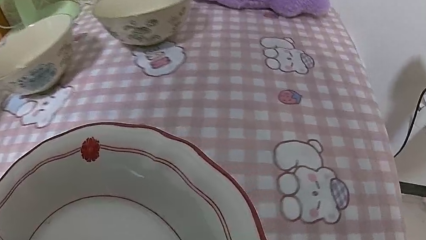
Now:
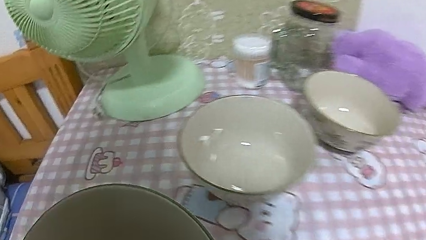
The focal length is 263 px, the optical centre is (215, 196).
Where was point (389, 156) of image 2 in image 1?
[205, 49]
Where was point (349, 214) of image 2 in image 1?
[111, 99]
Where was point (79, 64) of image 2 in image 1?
[9, 18]
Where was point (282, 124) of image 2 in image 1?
[65, 30]
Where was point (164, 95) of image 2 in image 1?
hidden
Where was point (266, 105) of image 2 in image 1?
[60, 19]
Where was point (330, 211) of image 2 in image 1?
[95, 97]
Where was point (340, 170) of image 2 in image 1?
[129, 63]
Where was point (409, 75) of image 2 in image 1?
out of view
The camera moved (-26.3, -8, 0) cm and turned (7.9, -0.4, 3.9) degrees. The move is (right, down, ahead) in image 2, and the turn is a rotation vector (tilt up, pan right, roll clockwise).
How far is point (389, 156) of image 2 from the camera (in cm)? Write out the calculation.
In image 1: (205, 49)
Lens distortion: too large to triangulate
Depth by eye ~ 30.4 cm
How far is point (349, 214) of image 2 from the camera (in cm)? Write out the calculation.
In image 1: (111, 99)
Lens distortion: too large to triangulate
Depth by eye ~ 26.3 cm
